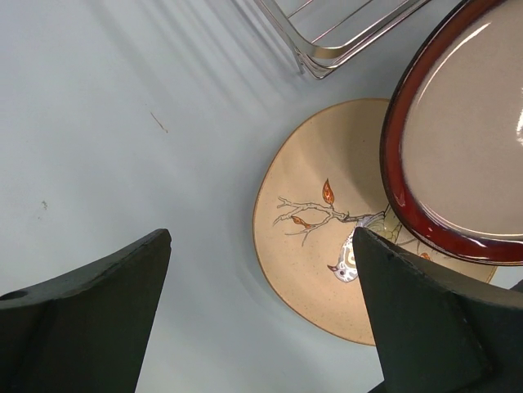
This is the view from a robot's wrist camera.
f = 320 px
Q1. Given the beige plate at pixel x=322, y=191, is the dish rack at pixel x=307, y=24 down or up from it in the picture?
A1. Up

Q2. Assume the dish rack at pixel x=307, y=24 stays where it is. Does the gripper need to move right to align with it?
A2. Yes

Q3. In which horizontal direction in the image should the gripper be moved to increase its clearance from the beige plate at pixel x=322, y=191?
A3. Left

